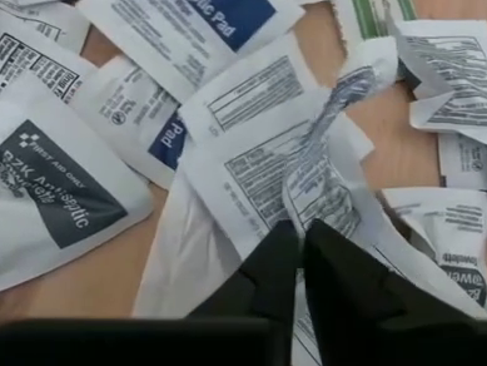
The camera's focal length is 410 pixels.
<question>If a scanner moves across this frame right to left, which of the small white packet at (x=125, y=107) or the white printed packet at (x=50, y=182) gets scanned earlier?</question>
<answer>the small white packet</answer>
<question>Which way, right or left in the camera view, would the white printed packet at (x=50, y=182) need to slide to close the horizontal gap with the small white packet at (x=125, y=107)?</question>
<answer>right</answer>
